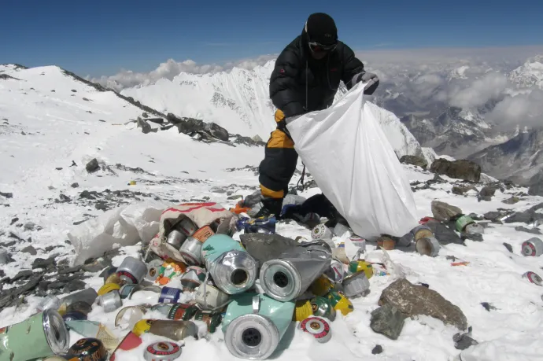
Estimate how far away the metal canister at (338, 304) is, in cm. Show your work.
Opposite edges: (332, 291), (347, 314)
Physical size ≈ 23.8 cm
Size in pixels = sqrt((347 - 332)^2 + (314 - 291)^2) = 27 px
Focal length ≈ 350 px
Depth = focal length * physical size / size in pixels = 350 * 23.8 / 27 = 308.5 cm
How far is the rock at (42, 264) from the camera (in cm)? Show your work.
Opposite edges: (32, 263), (55, 263)
Physical size ≈ 28.3 cm
Size in pixels = 55 - 32 = 23 px
Depth = focal length * physical size / size in pixels = 350 * 28.3 / 23 = 430.7 cm
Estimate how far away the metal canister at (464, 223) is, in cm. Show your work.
Opposite edges: (455, 229), (472, 218)
Physical size ≈ 25.6 cm
Size in pixels = sqrt((472 - 455)^2 + (229 - 218)^2) = 20 px
Depth = focal length * physical size / size in pixels = 350 * 25.6 / 20 = 448.0 cm
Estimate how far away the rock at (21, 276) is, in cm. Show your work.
Opposite edges: (10, 279), (33, 274)
Physical size ≈ 26.5 cm
Size in pixels = sqrt((33 - 10)^2 + (279 - 274)^2) = 24 px
Depth = focal length * physical size / size in pixels = 350 * 26.5 / 24 = 386.5 cm
